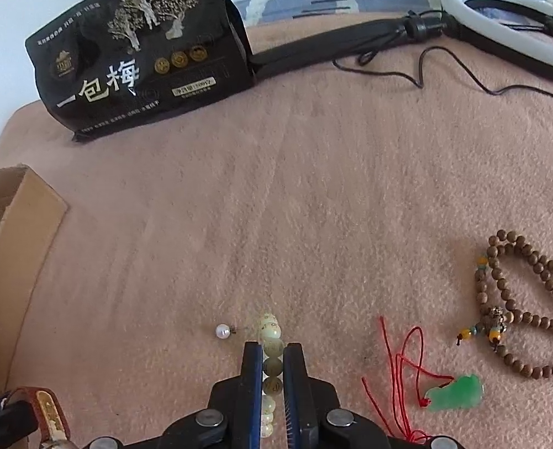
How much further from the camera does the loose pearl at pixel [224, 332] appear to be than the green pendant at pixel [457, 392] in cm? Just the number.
4.9
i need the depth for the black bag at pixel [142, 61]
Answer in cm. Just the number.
29.2
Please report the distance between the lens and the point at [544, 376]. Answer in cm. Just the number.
12.3
